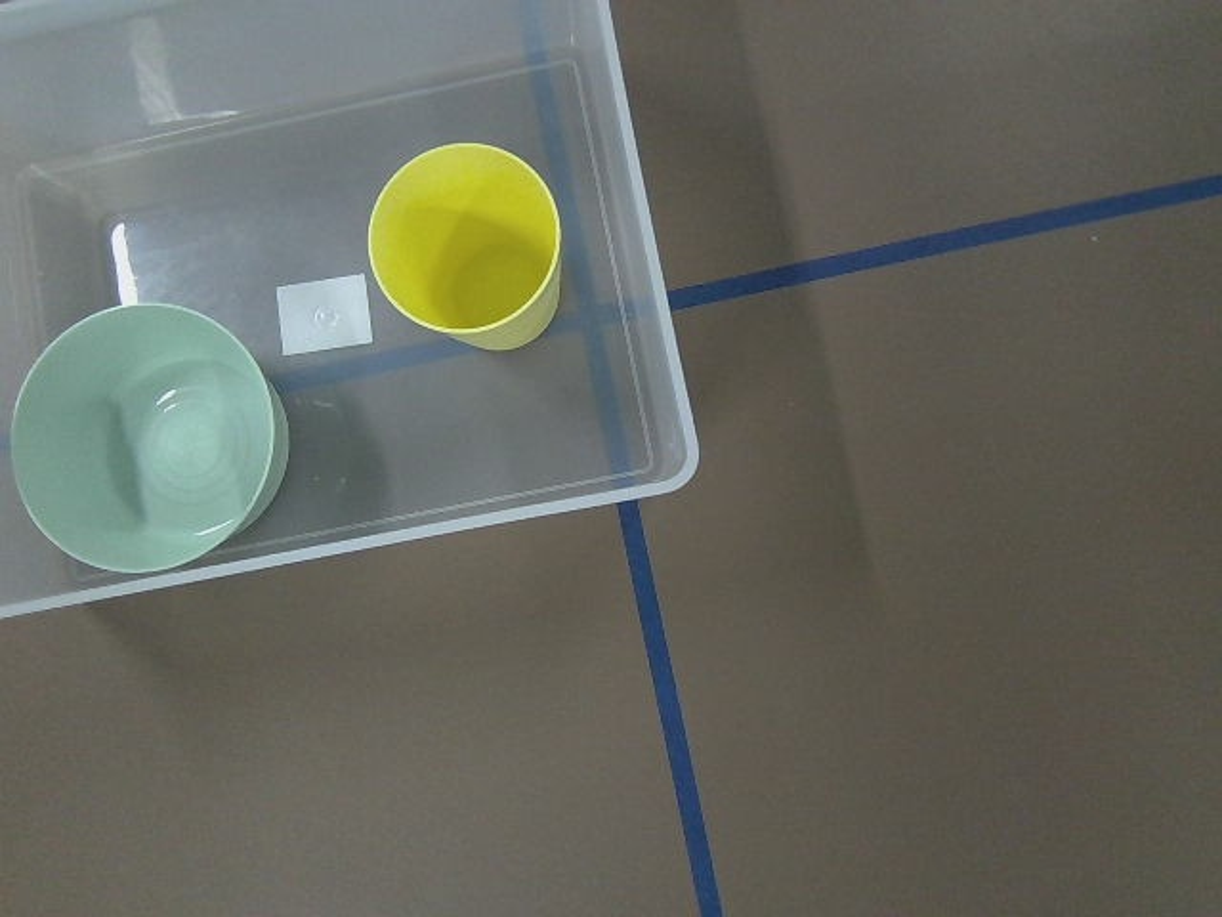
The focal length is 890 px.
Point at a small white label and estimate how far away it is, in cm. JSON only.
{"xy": [325, 314], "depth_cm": 43.6}
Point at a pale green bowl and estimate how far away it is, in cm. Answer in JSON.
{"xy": [149, 430], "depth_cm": 43.2}
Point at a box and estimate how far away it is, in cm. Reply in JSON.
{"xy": [201, 151], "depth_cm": 44.5}
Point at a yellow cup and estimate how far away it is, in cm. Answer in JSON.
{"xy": [464, 224], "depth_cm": 40.5}
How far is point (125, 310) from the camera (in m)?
0.39
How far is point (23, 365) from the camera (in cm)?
43.7
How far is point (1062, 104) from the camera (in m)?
0.43
